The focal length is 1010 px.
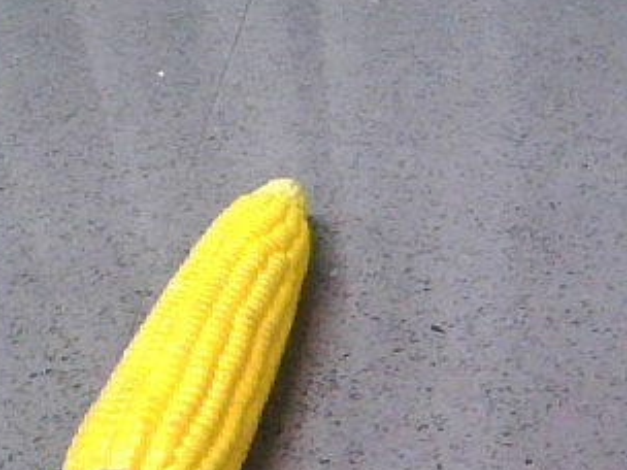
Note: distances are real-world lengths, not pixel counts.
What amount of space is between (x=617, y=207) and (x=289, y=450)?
7.68 inches

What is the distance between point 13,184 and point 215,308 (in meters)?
0.203

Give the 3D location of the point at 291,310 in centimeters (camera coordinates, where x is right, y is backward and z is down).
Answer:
(-0.8, -37.9, 2.8)

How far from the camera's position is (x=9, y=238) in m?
0.472

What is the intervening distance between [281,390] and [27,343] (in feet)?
0.354

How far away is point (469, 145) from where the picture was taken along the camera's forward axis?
504 mm

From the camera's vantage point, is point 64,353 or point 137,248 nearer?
point 64,353

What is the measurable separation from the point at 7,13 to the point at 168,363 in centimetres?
42.1

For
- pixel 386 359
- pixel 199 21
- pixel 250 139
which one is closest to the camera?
pixel 386 359

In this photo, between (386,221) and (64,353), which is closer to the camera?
(64,353)

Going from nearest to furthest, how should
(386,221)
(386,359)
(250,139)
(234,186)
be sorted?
1. (386,359)
2. (386,221)
3. (234,186)
4. (250,139)

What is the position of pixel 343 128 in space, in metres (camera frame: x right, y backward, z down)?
(0.016, -0.527, -0.055)

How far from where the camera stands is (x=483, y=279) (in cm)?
41.9

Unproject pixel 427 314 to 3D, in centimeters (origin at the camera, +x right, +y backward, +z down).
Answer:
(4.6, -40.5, 3.2)

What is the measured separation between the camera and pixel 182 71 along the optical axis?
592 millimetres

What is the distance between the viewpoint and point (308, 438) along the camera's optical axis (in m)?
0.357

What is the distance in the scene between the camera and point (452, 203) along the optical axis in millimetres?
465

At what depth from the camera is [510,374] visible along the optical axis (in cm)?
37.2

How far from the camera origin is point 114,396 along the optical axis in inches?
12.55

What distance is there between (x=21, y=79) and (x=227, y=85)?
0.395 ft

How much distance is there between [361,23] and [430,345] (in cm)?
29.1

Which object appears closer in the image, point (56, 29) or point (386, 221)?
point (386, 221)

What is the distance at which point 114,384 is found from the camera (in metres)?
0.325
